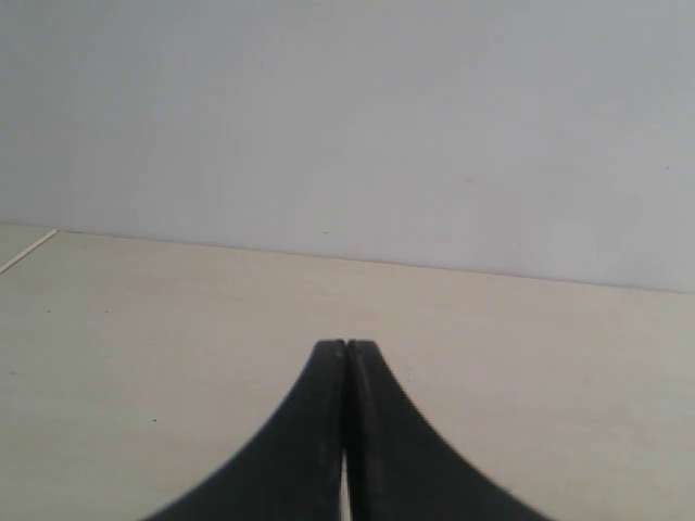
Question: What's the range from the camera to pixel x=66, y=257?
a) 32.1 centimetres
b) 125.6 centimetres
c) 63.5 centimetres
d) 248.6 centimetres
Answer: c) 63.5 centimetres

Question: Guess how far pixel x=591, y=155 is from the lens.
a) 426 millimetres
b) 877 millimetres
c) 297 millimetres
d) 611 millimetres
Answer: d) 611 millimetres

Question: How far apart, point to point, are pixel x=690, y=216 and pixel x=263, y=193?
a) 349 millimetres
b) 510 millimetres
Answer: b) 510 millimetres

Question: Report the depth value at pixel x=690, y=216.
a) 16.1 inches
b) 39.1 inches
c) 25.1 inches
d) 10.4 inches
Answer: c) 25.1 inches

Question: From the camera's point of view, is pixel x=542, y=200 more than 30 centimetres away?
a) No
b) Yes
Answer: b) Yes

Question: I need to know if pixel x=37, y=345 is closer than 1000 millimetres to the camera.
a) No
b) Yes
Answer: b) Yes

